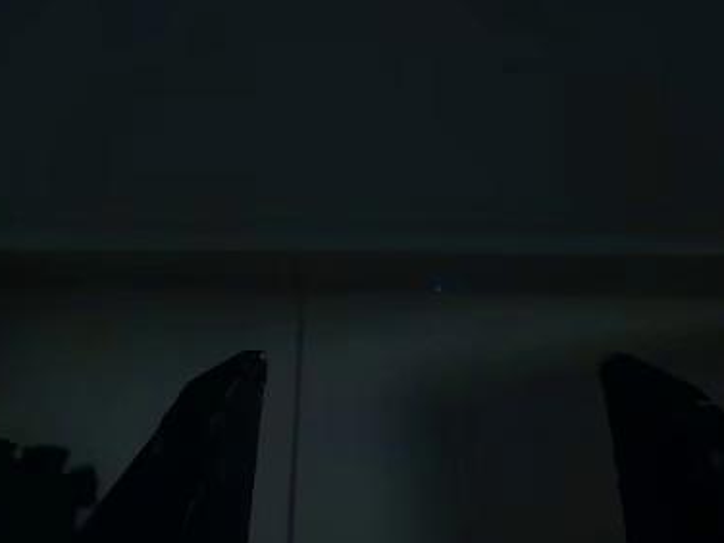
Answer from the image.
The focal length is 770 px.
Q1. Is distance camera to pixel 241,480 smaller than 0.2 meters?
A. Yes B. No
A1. A

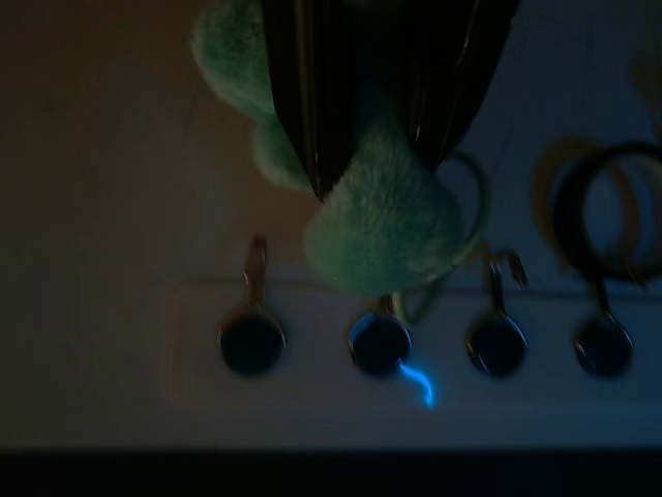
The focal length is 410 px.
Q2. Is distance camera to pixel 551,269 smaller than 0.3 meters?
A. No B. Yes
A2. B

